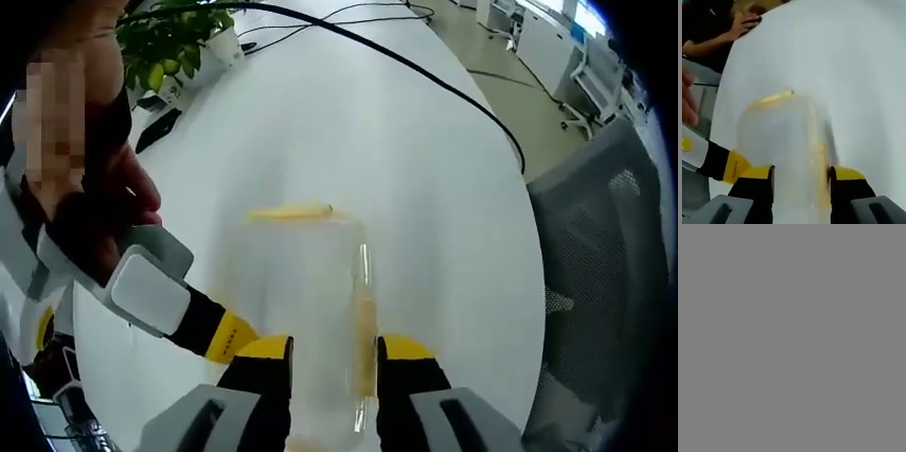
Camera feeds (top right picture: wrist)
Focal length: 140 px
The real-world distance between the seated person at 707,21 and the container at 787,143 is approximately 670 mm.
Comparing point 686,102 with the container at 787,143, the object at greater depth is the container at 787,143.
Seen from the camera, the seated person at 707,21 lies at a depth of 446 mm.
